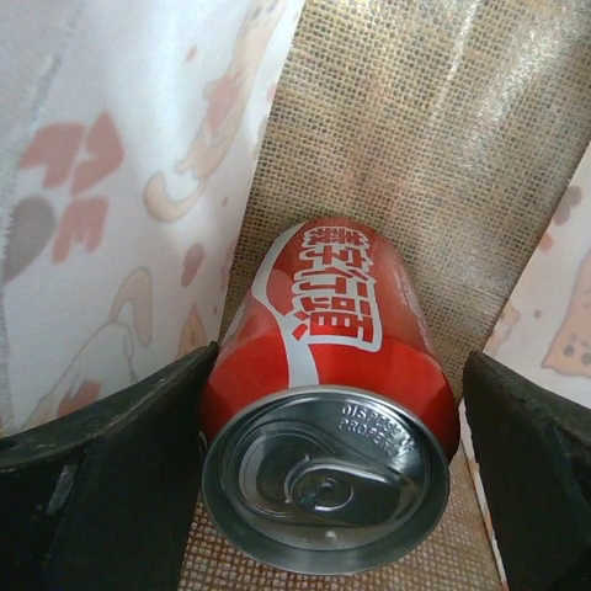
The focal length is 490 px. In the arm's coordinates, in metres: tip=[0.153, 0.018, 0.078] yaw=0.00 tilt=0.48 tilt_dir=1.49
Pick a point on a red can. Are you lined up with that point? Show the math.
Red can: pixel (331, 418)
Spot straight below the gripper: (339, 360)
Error right in the image ≈ -0.002 m
Error up in the image ≈ 0.016 m, after correcting for the viewing angle (in raw pixels, the point is below the landing spot)
Image right, in the arm's axes = (cos(yaw), sin(yaw)) = (cos(0.00), sin(0.00)) = (1.000, 0.000)
Image up, in the arm's axes = (-sin(yaw), cos(yaw)) = (0.000, 1.000)
Move = error right × image right + error up × image up = -0.002 × (1.000, 0.000) + 0.016 × (0.000, 1.000) = (-0.002, 0.016) m
Goal = tip + move = (0.153, 0.018) + (-0.002, 0.016) = (0.151, 0.034) m
Length of the move = √((-0.002)² + 0.016²) = 0.016 m
Lined up (within 0.02 m)? 0.016 < 0.02, so yes
